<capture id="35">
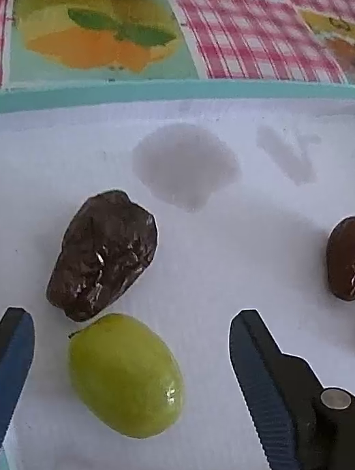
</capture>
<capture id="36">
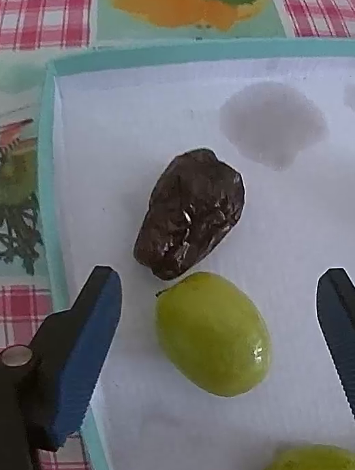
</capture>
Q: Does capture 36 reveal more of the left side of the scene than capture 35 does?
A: yes
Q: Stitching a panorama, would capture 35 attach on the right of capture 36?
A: yes
